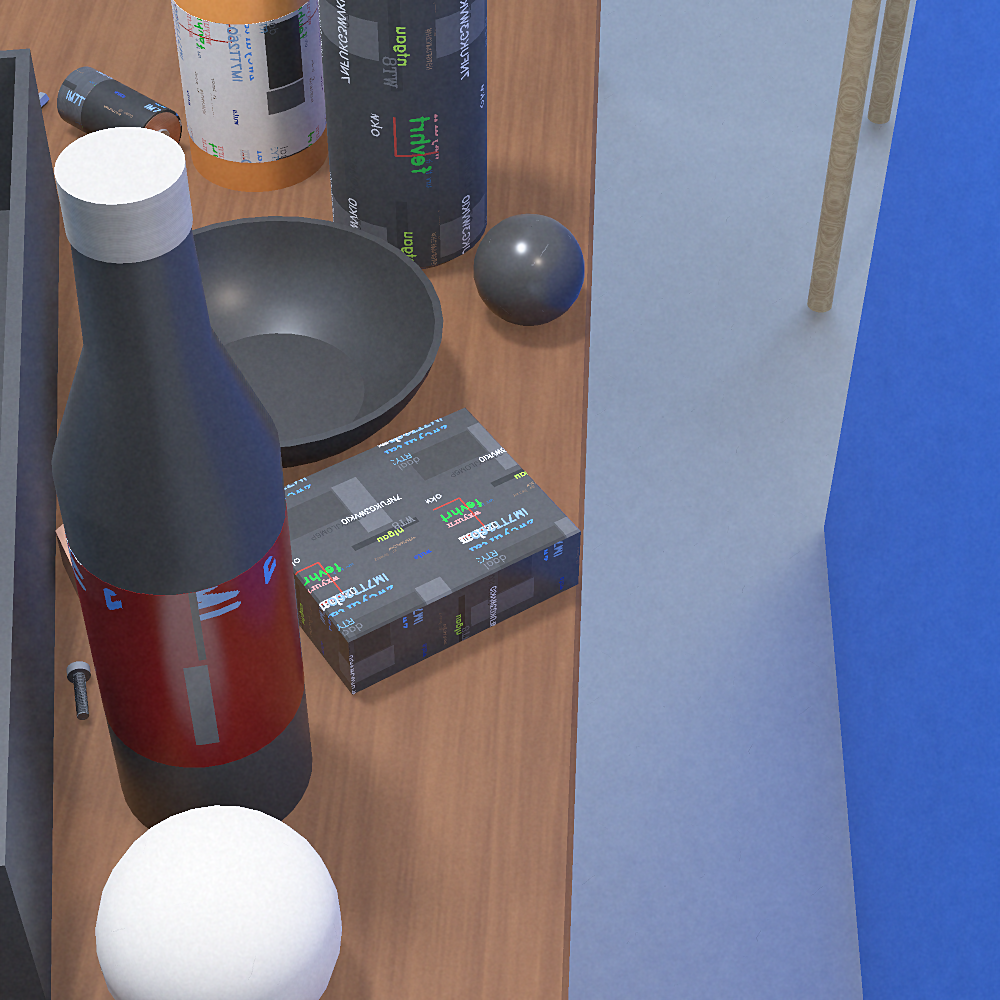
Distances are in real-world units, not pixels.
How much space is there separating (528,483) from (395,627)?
0.244 ft

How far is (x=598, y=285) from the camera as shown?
2261 millimetres

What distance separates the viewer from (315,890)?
53.3cm

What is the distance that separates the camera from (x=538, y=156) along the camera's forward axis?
0.85 m

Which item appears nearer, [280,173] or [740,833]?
[280,173]

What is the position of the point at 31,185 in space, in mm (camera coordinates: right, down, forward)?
(-172, -115, 731)

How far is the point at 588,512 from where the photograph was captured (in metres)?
2.01

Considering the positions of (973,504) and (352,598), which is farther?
(973,504)

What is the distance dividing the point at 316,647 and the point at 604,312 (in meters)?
1.60

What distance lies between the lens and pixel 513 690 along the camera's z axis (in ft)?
2.13

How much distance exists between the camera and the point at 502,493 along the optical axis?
0.67m

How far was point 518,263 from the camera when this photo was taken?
0.74 meters

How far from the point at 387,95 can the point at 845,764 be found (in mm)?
1170

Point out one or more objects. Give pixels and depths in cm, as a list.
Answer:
- battery (111, 105): 83.5 cm
- bottle (173, 504): 50.3 cm

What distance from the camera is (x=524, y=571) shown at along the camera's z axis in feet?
2.15

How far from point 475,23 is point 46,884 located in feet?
1.13

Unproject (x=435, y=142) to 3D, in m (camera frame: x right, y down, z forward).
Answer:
(-0.024, -0.134, 0.750)

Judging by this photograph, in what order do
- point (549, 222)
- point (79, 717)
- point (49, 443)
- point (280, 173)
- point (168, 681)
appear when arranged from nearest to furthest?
point (168, 681), point (79, 717), point (49, 443), point (549, 222), point (280, 173)
